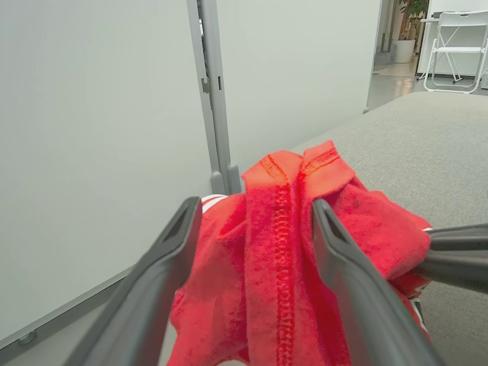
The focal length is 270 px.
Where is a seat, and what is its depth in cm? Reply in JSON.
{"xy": [477, 18], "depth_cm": 233.5}
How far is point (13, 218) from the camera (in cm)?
48.3
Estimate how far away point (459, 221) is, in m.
0.334
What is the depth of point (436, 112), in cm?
72.0
